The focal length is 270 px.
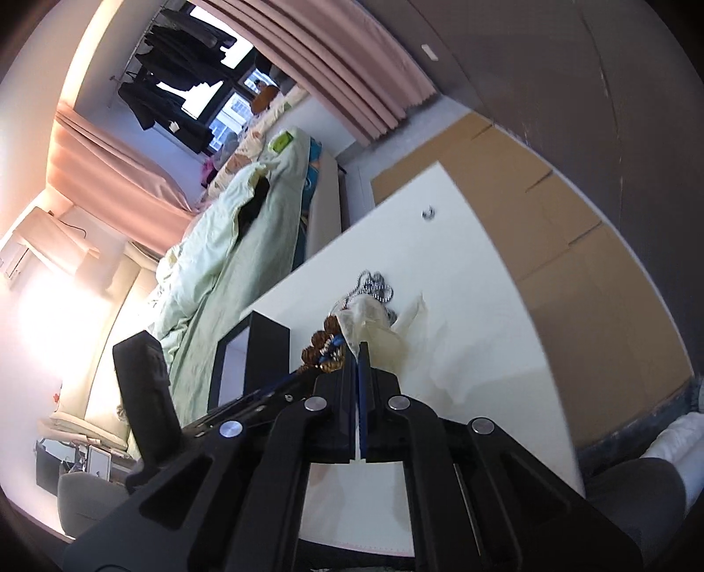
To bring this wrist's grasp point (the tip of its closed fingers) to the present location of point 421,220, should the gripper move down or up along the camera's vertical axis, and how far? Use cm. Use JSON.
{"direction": "up", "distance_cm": 10.1}

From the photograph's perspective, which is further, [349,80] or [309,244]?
[349,80]

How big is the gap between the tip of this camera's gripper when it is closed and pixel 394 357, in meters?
0.023

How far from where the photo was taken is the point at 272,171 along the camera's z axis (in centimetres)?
100.7

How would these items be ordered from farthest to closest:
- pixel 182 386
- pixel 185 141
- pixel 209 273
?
1. pixel 185 141
2. pixel 209 273
3. pixel 182 386

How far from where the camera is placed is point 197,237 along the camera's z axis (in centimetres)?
126.0

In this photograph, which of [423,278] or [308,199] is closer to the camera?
[423,278]

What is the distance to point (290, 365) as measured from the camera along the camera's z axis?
0.312 meters

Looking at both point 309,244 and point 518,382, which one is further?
point 309,244

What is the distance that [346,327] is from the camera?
133 mm

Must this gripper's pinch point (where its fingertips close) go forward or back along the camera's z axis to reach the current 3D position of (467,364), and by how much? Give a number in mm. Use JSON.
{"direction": "forward", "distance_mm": 35}

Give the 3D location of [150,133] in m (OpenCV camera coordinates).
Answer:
(-2.087, -1.530, 1.869)

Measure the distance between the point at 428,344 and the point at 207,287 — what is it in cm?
84.6

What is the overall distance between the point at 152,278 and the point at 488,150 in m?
2.830

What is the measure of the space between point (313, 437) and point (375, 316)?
78 mm

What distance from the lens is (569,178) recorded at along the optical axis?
0.561 meters

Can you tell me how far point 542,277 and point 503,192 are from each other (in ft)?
1.130

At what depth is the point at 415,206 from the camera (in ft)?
0.943

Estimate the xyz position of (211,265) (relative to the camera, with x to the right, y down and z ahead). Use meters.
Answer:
(-0.472, -0.056, 0.813)

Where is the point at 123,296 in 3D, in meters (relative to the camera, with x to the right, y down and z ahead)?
(-2.088, 0.127, 1.794)

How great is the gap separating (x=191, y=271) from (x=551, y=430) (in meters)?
1.014

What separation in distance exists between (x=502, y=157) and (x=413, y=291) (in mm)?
889

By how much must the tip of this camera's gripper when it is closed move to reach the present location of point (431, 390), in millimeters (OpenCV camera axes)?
(53, 39, 44)

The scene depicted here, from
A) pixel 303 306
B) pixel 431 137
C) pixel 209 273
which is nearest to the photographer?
pixel 303 306

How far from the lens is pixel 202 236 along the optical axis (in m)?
1.252

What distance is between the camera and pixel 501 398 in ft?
0.440

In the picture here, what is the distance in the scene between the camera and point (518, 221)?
2.164 feet
